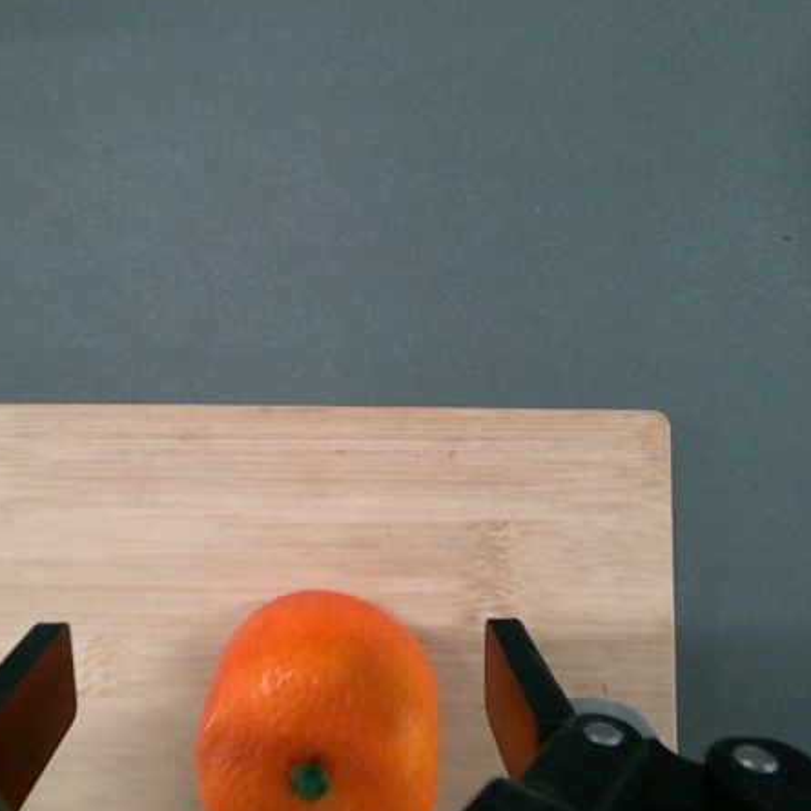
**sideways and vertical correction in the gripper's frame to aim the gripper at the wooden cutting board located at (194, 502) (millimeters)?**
Left: 32 millimeters; up: 24 millimeters

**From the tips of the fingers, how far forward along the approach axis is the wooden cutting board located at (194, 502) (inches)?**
About 2.5 inches

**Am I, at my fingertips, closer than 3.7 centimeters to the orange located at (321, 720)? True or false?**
True

